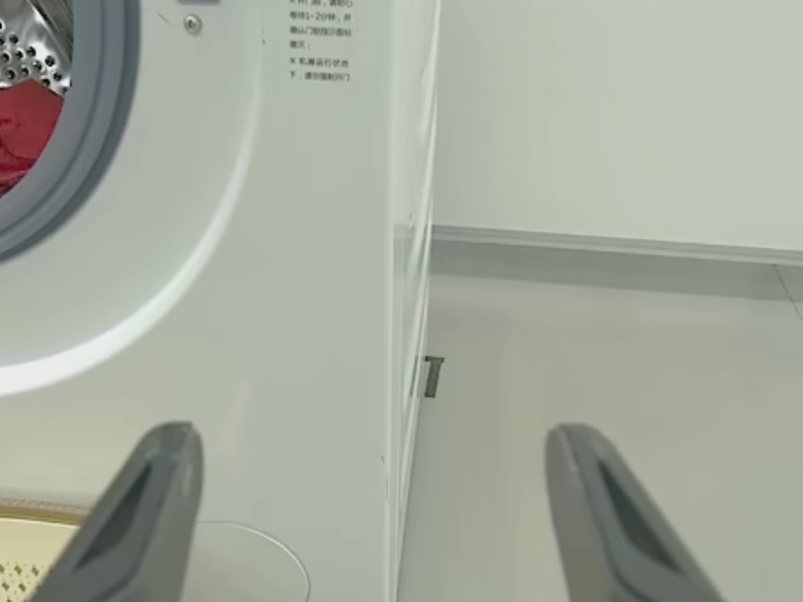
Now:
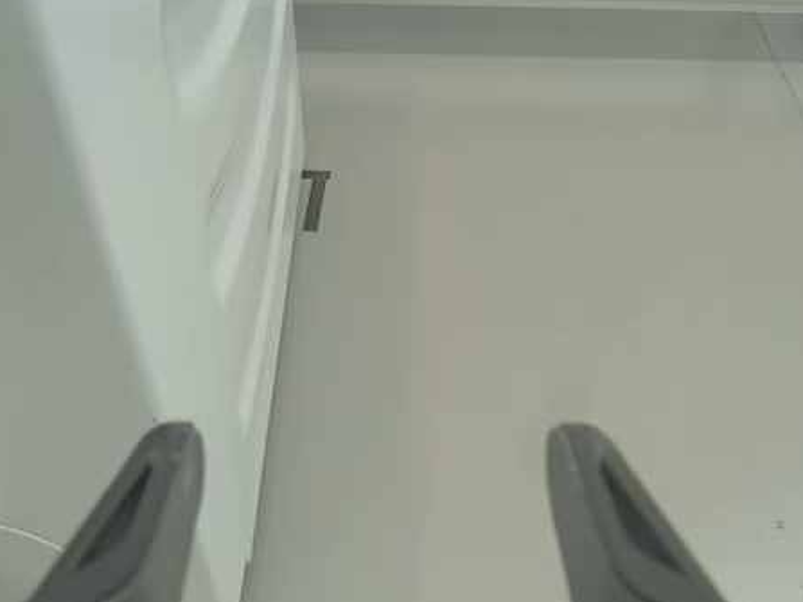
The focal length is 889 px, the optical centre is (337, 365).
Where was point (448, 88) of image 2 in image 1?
[534, 304]
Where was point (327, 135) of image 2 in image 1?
[445, 333]
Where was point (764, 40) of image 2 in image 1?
[784, 284]
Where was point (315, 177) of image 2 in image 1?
[433, 360]
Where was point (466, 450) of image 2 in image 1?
[550, 553]
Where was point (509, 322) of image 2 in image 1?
hidden
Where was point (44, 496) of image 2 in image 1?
[295, 513]
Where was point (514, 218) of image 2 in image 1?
[586, 398]
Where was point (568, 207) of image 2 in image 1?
[628, 394]
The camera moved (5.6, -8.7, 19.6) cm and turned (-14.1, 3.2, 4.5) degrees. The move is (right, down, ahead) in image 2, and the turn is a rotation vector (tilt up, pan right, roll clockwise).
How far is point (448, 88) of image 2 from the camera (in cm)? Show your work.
Match in image 1: (534, 304)
Lens distortion: small
With the camera's turn undone = (534, 304) rotated by (14.1, -3.2, -4.5) degrees = (477, 64)
Parallax in x = 477 - 448 = 29 px
Pixels from centre = 477 - 337 = 140 px
Depth = (focal length * move right - pixels from centre * move ahead) / parallax = (889 * 5.6 - 140 * 19.6) / 29 = (4978.4 - 2744) / 29 = 2234.4 / 29 = 77.0 cm
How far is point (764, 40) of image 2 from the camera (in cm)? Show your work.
Match in image 1: (784, 284)
Lens distortion: small
With the camera's turn undone = (784, 284) rotated by (14.1, -3.2, -4.5) degrees = (731, 24)
Parallax in x = 731 - 764 = -33 px
Pixels from centre = 731 - 337 = 394 px
Depth = (focal length * move right - pixels from centre * move ahead) / parallax = (889 * 5.6 - 394 * 19.6) / (-33) = (4978.4 - 7722.4) / (-33) = -2744 / (-33) = 83.2 cm
